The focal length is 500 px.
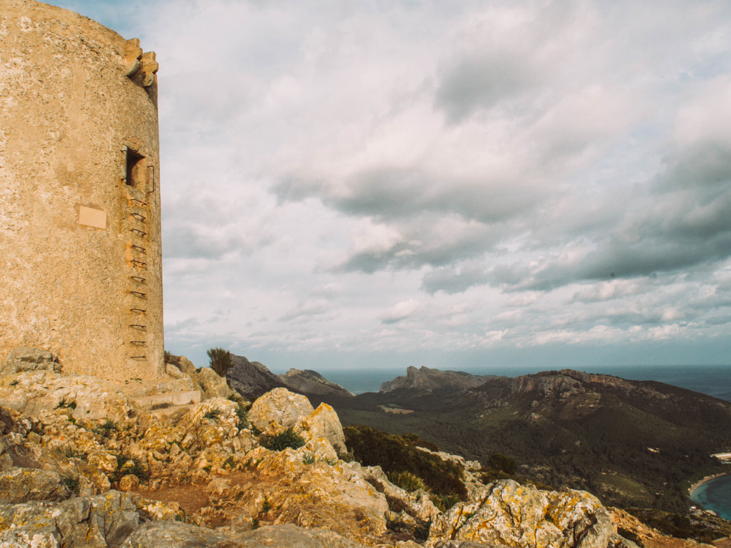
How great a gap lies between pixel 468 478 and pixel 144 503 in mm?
22613

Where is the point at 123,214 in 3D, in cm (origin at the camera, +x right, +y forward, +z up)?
(-666, 1386, 165)

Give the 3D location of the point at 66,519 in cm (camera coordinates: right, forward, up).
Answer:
(-374, 639, -307)

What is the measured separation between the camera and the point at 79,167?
1300 centimetres

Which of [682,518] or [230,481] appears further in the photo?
[682,518]

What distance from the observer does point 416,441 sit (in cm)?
3869

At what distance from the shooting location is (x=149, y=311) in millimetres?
14426

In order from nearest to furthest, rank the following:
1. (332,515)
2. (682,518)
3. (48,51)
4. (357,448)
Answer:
(332,515) < (48,51) < (357,448) < (682,518)

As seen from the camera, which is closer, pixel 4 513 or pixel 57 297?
pixel 4 513

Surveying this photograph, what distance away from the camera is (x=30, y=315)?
11870mm

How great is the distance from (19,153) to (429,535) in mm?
12478

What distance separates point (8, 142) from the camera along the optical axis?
12074mm

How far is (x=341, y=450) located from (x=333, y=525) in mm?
5690

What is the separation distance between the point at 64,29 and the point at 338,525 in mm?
14051

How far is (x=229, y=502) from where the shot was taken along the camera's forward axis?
951cm

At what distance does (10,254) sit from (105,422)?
4.61 meters

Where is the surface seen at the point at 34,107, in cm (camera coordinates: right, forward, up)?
(-827, 1252, 418)

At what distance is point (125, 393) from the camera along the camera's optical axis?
38.3 ft

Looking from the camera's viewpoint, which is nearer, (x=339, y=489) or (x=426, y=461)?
(x=339, y=489)

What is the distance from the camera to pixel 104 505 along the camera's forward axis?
6.87 meters

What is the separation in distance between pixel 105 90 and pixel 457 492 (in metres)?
22.3

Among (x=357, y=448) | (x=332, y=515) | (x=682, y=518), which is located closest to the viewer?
(x=332, y=515)

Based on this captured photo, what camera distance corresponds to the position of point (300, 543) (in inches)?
213
